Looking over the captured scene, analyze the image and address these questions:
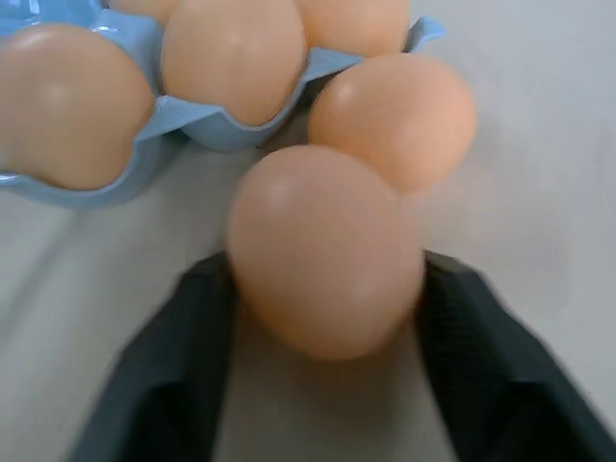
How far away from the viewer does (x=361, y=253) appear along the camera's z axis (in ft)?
0.234

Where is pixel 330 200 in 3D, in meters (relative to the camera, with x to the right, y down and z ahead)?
(0.005, -0.006, 0.075)

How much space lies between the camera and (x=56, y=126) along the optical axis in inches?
3.34

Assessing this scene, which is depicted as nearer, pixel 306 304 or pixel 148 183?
pixel 306 304

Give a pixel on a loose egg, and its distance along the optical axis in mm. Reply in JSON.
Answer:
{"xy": [323, 250], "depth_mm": 71}

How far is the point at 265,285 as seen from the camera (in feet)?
0.244

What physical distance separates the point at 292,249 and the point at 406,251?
2.3 centimetres

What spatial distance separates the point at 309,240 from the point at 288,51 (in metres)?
0.057

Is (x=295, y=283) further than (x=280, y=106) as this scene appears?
No

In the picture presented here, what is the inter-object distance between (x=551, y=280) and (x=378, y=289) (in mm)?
59

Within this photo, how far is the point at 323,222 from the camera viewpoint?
73 mm

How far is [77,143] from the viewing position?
0.288 feet

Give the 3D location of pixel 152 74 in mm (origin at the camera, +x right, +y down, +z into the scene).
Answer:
(-43, -45, 108)

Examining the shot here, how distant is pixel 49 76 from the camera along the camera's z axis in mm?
81

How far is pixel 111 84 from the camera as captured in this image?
3.46 inches

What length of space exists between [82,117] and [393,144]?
0.073 meters

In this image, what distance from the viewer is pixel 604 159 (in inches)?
4.77
